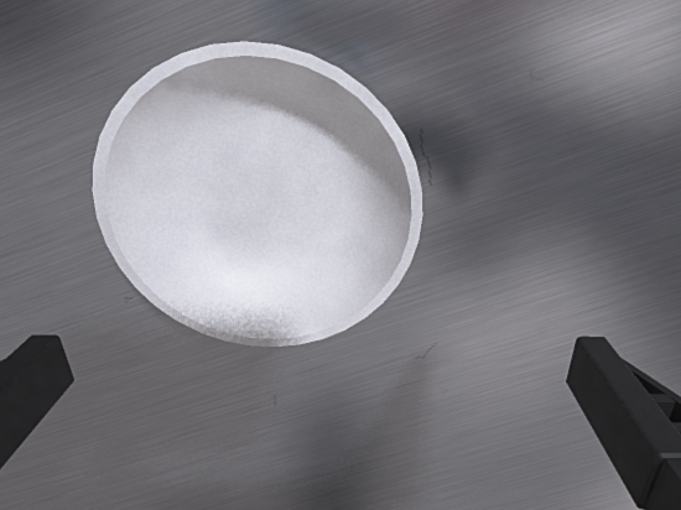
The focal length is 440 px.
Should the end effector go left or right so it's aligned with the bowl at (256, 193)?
Left
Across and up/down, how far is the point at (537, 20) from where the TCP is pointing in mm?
Right by 57 millimeters and up by 67 millimeters
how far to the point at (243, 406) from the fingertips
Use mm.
~99 millimeters
